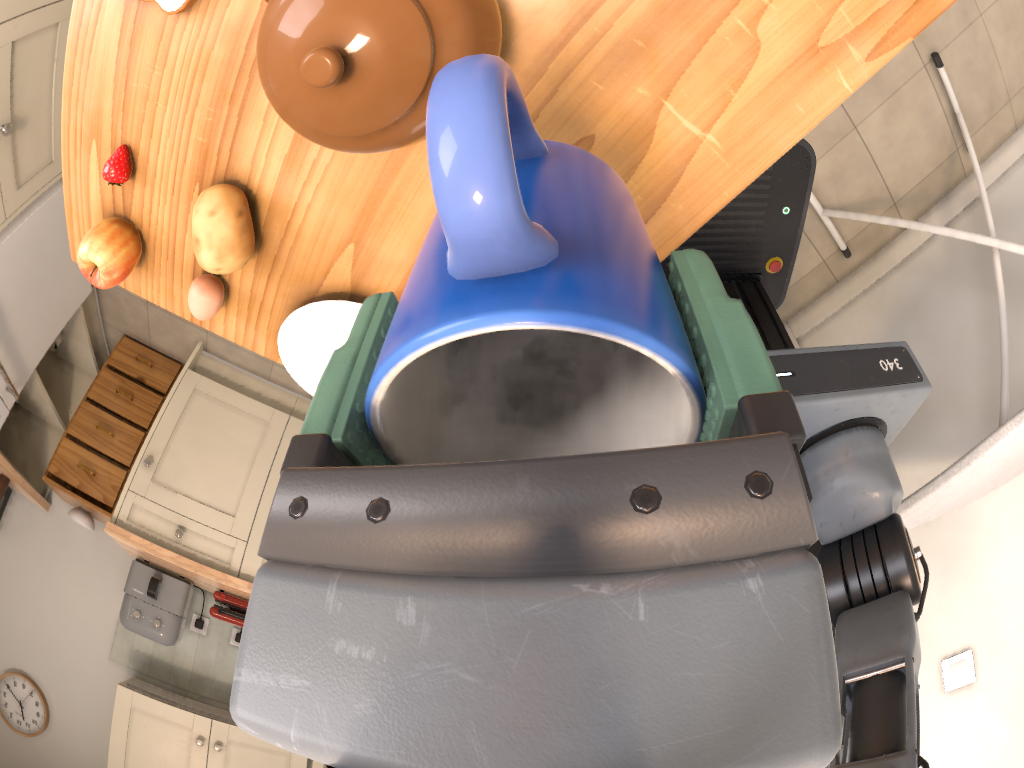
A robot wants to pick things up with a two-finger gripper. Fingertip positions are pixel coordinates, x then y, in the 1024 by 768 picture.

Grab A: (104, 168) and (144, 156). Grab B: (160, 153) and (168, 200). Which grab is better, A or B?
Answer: A

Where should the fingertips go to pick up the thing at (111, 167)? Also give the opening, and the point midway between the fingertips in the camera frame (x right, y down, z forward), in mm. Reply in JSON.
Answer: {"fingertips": [[115, 130], [131, 192]], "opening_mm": 72, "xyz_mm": [-385, -220, 270]}

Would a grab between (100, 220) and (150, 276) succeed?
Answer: No

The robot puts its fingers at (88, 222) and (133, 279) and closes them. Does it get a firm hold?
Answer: Yes

